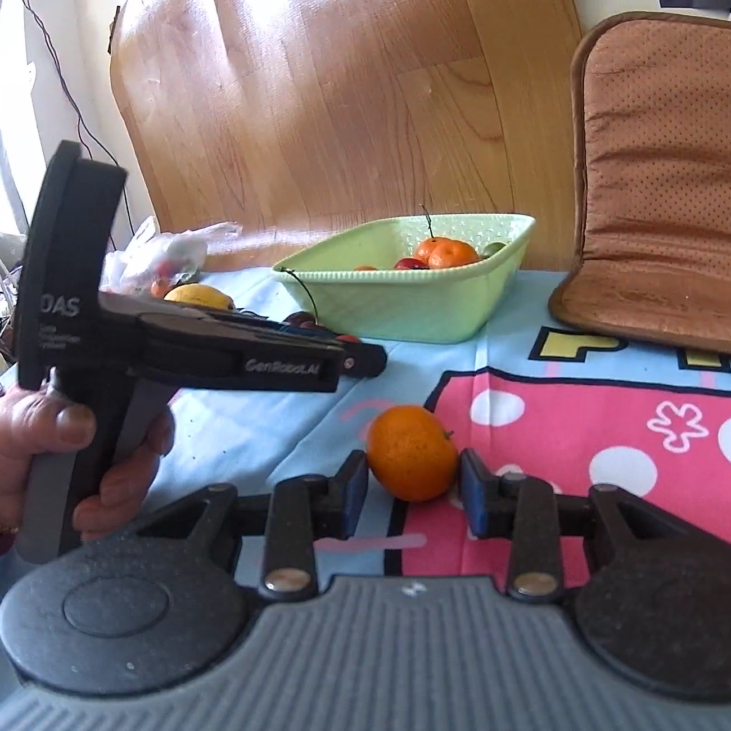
Prompt: I'm curious how wide the small orange is. Use m.
Response: 0.029 metres.

Prompt: The small orange — depth, in m?
Response: 0.134 metres.

Prompt: Distance from camera: which is greater, the plastic bag or the cartoon tablecloth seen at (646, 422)?
Response: The plastic bag.

